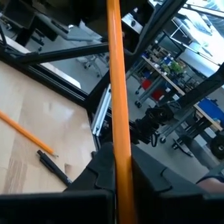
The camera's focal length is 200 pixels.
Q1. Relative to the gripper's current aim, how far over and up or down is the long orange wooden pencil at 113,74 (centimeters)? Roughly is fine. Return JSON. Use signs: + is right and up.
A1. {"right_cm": 0, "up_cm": 4}

